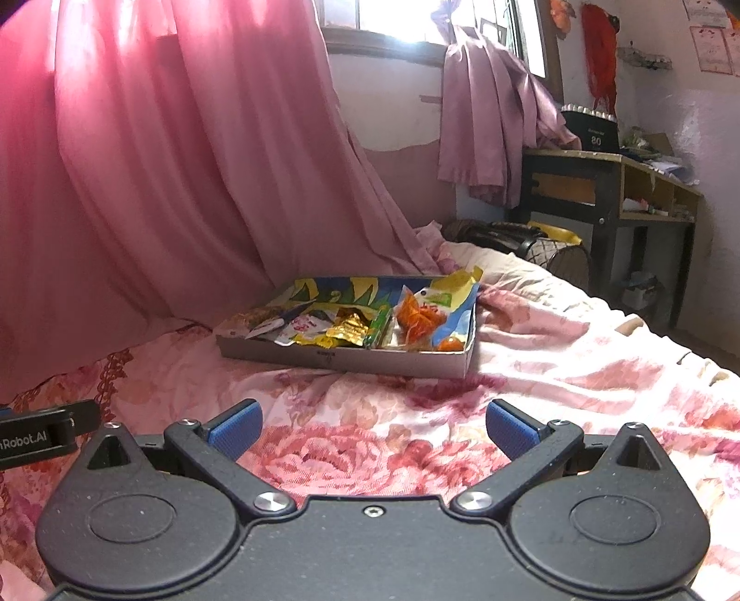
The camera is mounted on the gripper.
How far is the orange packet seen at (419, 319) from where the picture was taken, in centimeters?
Roughly 41.9 cm.
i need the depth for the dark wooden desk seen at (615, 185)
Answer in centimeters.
Roughly 63.7 cm.
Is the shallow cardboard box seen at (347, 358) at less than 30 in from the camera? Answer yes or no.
Yes.
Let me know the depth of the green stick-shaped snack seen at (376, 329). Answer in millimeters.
Roughly 432 mm.
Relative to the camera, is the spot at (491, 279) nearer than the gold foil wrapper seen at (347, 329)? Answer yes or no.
No.
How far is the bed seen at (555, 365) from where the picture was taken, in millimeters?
Roughly 402 mm.
